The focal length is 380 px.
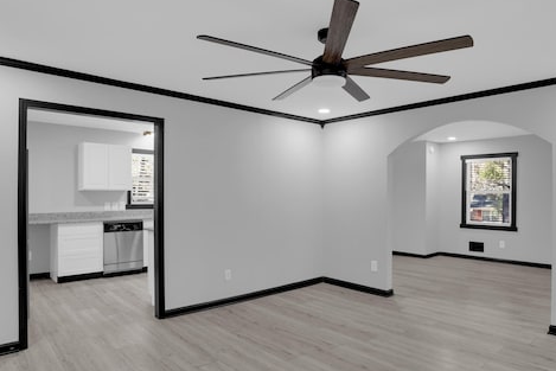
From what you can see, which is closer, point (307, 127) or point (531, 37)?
point (531, 37)

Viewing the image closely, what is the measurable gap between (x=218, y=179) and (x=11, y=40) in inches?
90.4

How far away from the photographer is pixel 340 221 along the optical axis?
5.45 metres

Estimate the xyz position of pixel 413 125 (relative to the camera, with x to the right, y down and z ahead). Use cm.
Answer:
(169, -75, 462)

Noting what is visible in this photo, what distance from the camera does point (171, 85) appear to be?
159 inches

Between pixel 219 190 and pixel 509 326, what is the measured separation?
11.5 ft

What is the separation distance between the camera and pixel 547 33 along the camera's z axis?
256cm

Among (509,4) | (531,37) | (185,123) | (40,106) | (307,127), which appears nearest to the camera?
(509,4)

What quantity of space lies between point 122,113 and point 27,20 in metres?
1.39

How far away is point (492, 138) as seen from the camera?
7140 millimetres

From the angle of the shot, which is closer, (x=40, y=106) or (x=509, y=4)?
(x=509, y=4)

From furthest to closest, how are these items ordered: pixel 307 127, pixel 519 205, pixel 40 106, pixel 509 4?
pixel 519 205 > pixel 307 127 > pixel 40 106 > pixel 509 4

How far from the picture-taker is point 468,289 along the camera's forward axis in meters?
5.14

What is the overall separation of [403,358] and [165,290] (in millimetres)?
2539

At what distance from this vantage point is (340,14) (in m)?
1.75

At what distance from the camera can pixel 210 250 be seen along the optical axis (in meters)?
4.51

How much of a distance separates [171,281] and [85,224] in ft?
8.55

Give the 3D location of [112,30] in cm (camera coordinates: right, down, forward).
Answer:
(-113, -106, 271)

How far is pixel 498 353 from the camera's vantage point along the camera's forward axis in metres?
3.04

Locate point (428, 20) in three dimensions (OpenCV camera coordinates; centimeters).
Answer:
(98, -107, 243)

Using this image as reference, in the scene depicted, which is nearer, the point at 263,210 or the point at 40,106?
the point at 40,106

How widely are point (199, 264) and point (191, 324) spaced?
0.70 meters

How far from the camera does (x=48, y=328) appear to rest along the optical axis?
3.87 meters
